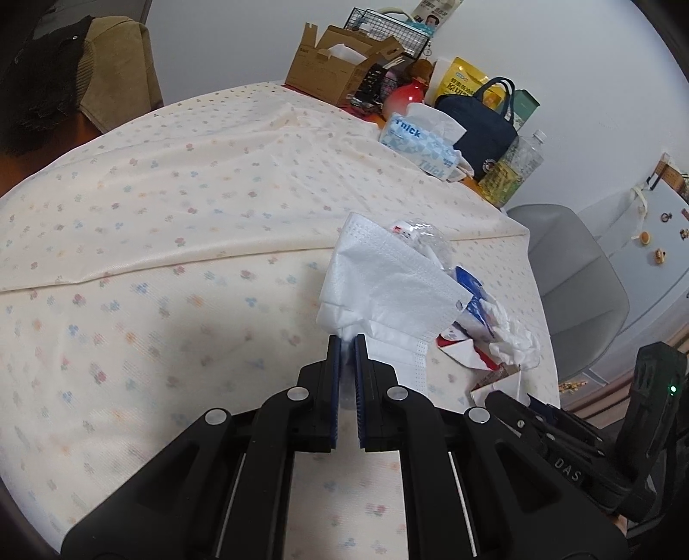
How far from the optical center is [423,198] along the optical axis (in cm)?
36.1

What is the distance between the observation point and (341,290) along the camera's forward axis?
12.1 cm

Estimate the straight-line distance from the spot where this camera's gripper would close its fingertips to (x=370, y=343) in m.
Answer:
0.01

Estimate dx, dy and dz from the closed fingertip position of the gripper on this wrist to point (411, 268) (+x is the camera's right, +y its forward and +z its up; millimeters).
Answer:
(35, 3, 39)

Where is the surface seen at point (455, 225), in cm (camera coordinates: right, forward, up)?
(15.3, 33.7, 7.1)

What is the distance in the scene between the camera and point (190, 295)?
0.475ft

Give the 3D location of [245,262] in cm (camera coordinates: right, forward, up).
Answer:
(-6.9, 17.7, 1.0)

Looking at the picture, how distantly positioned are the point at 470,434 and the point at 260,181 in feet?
0.80

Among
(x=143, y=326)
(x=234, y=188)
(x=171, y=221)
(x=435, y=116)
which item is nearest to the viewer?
(x=143, y=326)

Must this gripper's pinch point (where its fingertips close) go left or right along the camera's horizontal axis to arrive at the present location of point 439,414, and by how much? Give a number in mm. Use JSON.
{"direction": "right", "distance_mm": 29}

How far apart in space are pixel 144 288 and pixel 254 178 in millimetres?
144

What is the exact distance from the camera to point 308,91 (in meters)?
0.49

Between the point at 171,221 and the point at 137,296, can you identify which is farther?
the point at 171,221

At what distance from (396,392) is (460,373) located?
153mm

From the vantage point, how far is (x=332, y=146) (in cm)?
32.7

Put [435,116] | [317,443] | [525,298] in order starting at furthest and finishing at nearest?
1. [435,116]
2. [525,298]
3. [317,443]

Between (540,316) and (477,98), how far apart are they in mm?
536

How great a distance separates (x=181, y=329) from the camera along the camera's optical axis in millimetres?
130

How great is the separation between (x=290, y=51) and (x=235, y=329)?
1074 mm

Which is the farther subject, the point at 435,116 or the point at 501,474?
the point at 435,116

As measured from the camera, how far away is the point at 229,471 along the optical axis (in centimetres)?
5.4

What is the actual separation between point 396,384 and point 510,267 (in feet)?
1.30

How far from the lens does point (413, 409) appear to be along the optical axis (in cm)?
7.0

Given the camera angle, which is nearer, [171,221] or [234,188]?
[171,221]

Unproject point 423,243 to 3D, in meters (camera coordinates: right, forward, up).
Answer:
(0.068, 0.220, 0.028)

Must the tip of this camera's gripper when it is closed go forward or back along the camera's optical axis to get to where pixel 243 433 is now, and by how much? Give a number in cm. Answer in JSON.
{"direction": "back", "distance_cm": 6.6}

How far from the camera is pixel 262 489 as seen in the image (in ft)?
0.14
